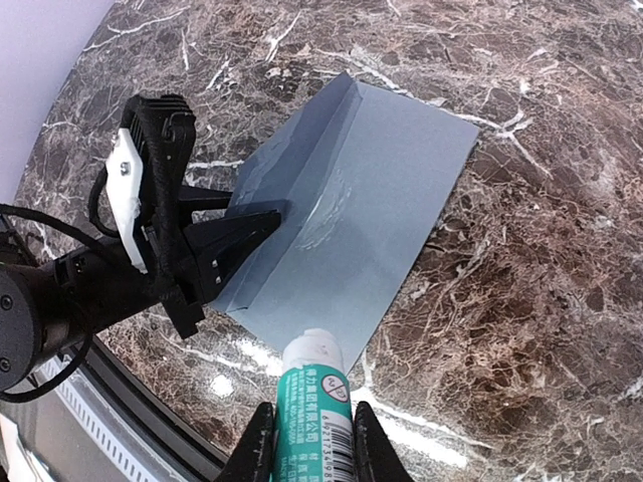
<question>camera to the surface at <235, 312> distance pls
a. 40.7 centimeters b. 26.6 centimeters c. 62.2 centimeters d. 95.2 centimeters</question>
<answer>b.</answer>
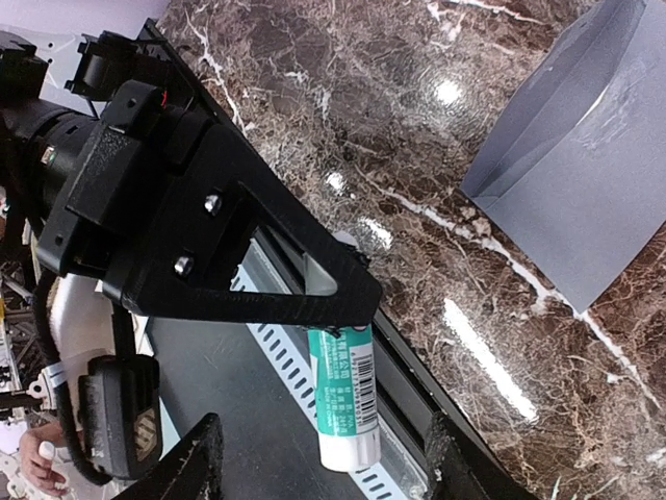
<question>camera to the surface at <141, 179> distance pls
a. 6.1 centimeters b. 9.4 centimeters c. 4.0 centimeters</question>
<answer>b.</answer>
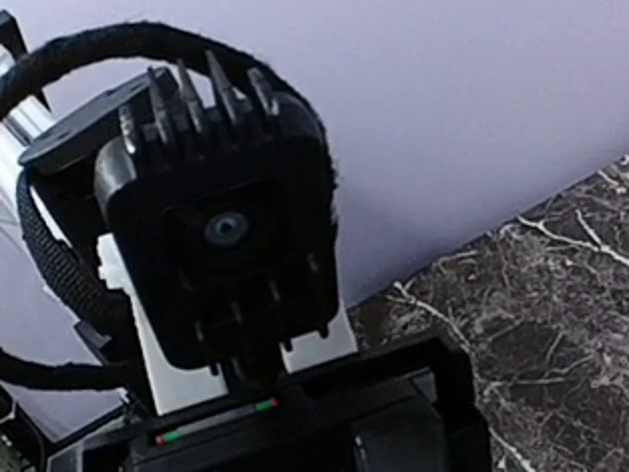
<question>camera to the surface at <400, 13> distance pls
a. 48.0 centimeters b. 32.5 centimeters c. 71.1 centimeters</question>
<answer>c.</answer>
